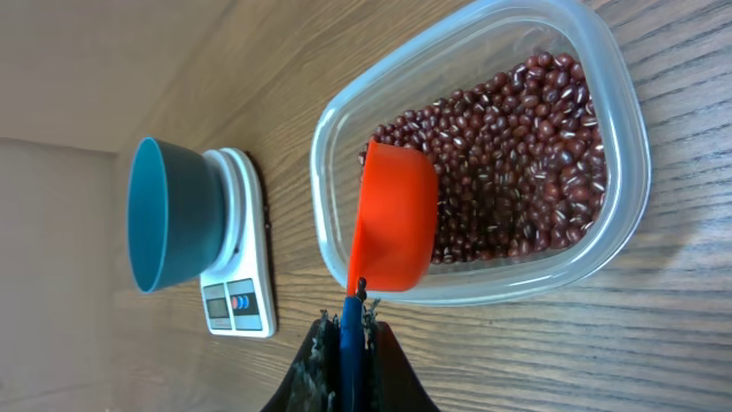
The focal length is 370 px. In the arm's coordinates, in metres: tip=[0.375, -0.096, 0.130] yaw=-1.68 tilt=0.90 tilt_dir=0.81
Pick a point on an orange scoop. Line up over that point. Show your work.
Orange scoop: at (397, 201)
Where the gripper would land: (494, 301)
Error right in the picture ≈ -0.022 m
Error up in the picture ≈ 0.039 m
Picture right, in the arm's axes = (cos(yaw), sin(yaw)) = (cos(-1.68), sin(-1.68)) = (-0.109, -0.994)
Picture up, in the arm's axes = (-sin(yaw), cos(yaw)) = (0.994, -0.109)
Move = error right × picture right + error up × picture up = -0.022 × (-0.109, -0.994) + 0.039 × (0.994, -0.109) = (0.041, 0.018) m
New position = tip + move = (0.375, -0.096) + (0.041, 0.018) = (0.416, -0.078) m
Distance to move = √(0.041² + 0.018²) = 0.045 m
Lined up to begin with (within 0.02 m)? 0.045 ≥ 0.02, so no
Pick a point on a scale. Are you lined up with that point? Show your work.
Scale: at (235, 279)
Where the gripper would land: (494, 301)
Error right in the picture ≈ -0.331 m
Error up in the picture ≈ -0.029 m (measured parallel to the ground, though from here the point appears above the landing spot)
Picture right, in the arm's axes = (cos(yaw), sin(yaw)) = (cos(-1.68), sin(-1.68)) = (-0.109, -0.994)
Picture up, in the arm's axes = (-sin(yaw), cos(yaw)) = (0.994, -0.109)
Move = error right × picture right + error up × picture up = -0.331 × (-0.109, -0.994) + (-0.029) × (0.994, -0.109) = (0.007, 0.332) m
New position = tip + move = (0.375, -0.096) + (0.007, 0.332) = (0.382, 0.236) m
Distance to move = √(0.007² + 0.332²) = 0.332 m
Lined up (within 0.02 m)? 0.332 ≥ 0.02, so no
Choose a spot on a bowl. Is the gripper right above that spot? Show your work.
Bowl: at (496, 32)
Where the gripper would land: (494, 301)
Error right in the picture ≈ 0.002 m
Error up in the picture ≈ 0.111 m
Picture right, in the arm's axes = (cos(yaw), sin(yaw)) = (cos(-1.68), sin(-1.68)) = (-0.109, -0.994)
Picture up, in the arm's axes = (-sin(yaw), cos(yaw)) = (0.994, -0.109)
Move = error right × picture right + error up × picture up = 0.002 × (-0.109, -0.994) + 0.111 × (0.994, -0.109) = (0.110, -0.014) m
New position = tip + move = (0.375, -0.096) + (0.110, -0.014) = (0.485, -0.110) m
Distance to move = √(0.110² + (-0.014)²) = 0.111 m
Lined up (within 0.02 m)? 0.111 ≥ 0.02, so no
